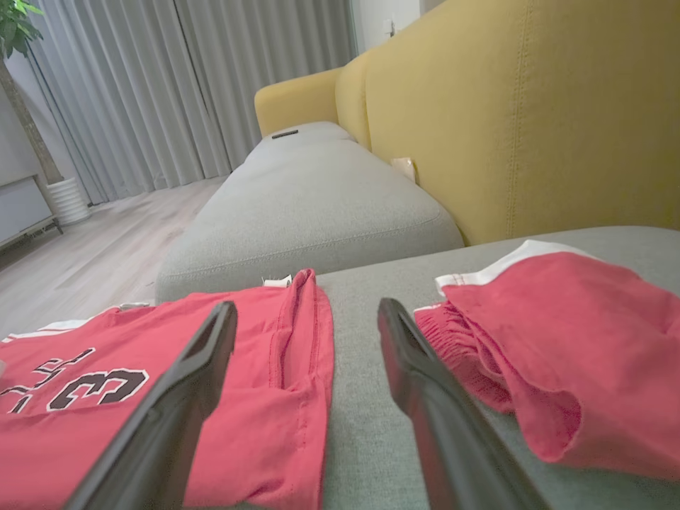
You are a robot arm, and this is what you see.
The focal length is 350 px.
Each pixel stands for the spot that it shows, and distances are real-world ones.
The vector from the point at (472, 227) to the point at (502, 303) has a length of 0.424 metres.
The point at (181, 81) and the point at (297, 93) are 1.408 metres apart.
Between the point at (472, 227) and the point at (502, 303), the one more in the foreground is the point at (502, 303).
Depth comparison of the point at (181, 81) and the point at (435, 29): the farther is the point at (181, 81).
